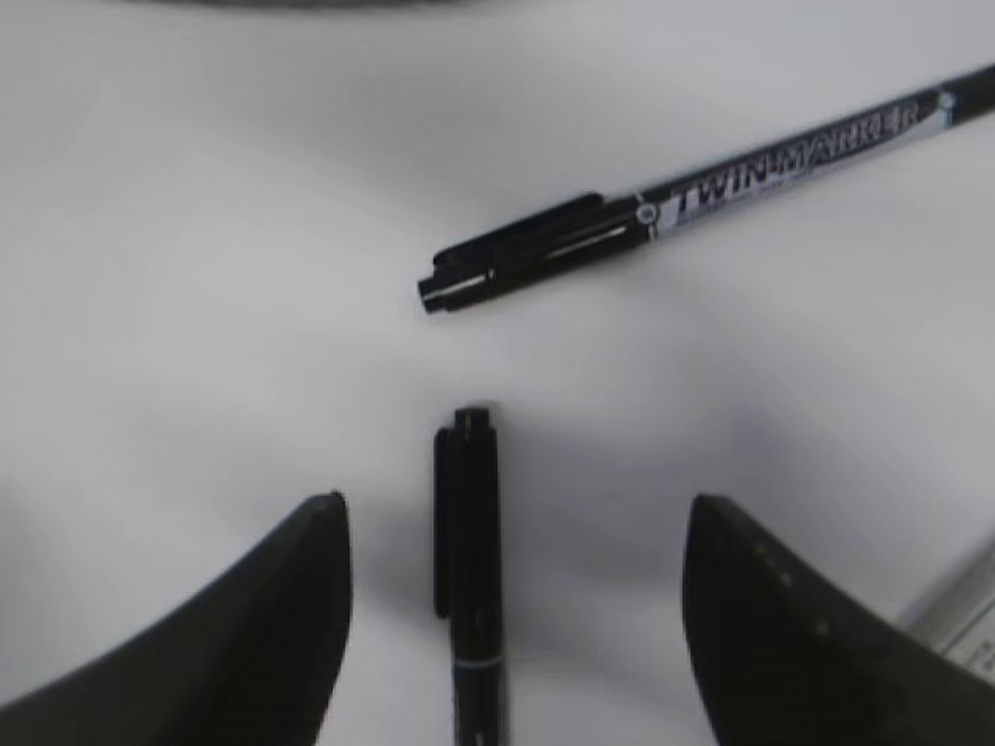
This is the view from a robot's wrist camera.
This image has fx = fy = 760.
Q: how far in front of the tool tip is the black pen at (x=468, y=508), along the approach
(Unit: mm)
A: It's 39 millimeters.
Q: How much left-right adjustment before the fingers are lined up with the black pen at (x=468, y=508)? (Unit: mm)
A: Looks like 9 millimeters to the left.
